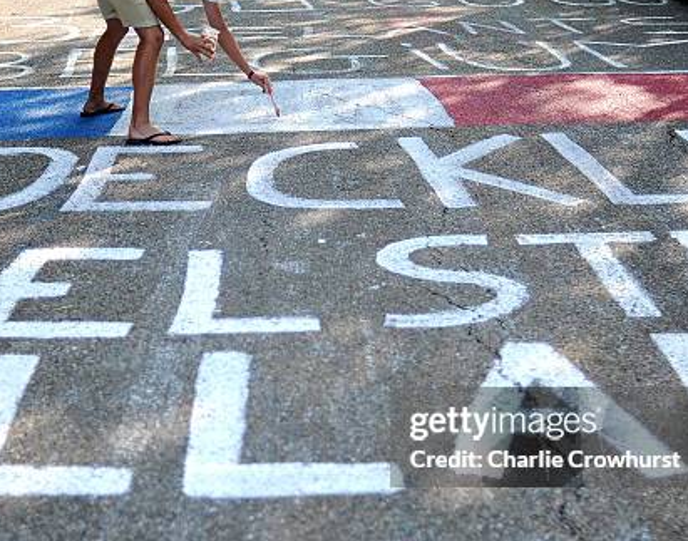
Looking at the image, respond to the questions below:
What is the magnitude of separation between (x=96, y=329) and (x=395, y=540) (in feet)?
5.51

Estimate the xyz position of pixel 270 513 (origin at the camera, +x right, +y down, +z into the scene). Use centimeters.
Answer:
(-21, 69, 278)

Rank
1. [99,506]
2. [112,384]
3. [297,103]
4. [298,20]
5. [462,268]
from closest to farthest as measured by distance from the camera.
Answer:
1. [99,506]
2. [112,384]
3. [462,268]
4. [297,103]
5. [298,20]

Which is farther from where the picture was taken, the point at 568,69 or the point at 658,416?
the point at 568,69

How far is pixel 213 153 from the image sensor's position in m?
6.13

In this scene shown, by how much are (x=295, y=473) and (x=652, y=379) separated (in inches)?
53.4

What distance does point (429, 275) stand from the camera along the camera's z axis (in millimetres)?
4348

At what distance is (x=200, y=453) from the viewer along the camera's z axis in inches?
120

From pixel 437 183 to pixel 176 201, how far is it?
1447 millimetres

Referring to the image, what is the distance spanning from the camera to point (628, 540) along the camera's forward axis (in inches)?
107

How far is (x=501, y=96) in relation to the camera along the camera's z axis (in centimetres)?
742

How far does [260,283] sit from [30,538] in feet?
5.93

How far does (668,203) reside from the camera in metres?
5.26

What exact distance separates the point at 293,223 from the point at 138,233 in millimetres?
770

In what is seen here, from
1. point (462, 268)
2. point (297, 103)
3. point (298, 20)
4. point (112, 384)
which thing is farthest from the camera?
point (298, 20)

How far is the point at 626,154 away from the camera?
6.05 metres

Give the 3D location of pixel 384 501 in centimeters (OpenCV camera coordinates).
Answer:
(12, 66, 284)

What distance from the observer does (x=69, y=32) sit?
9.86 meters

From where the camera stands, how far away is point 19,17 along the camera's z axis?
35.1 ft

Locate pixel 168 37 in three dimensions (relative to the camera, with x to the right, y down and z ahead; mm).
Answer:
(-1680, -2220, 9485)

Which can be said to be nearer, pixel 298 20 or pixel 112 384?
pixel 112 384

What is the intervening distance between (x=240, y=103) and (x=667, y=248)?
363cm

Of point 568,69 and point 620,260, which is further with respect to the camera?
point 568,69
